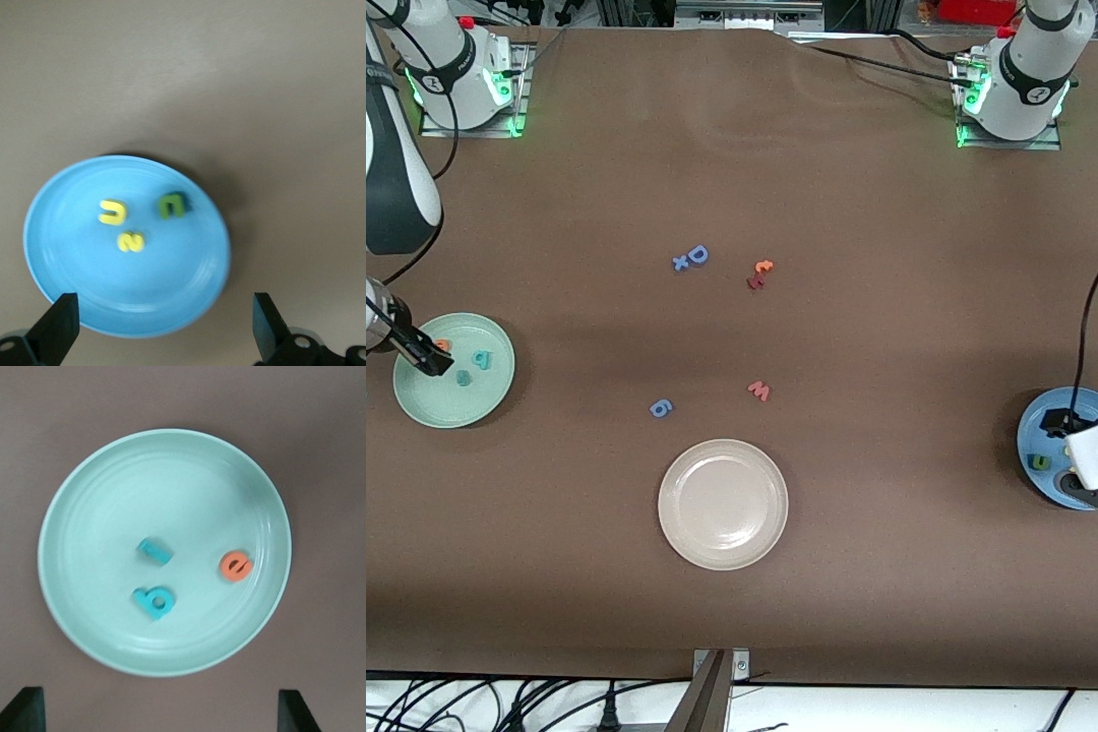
Find the gripper-frame vertical offset from the pointing axis to the green plate at (79, 498). Roughly is fine.
Answer:
up: 3 inches
How much more forward travel do the fingers need to be level with the green plate at (79, 498)? Roughly is fine.
Answer:
6 inches
What left-right shift would put the TCP in line with the green plate at (79, 498)? Roughly is fine.
Answer:
left: 3 inches
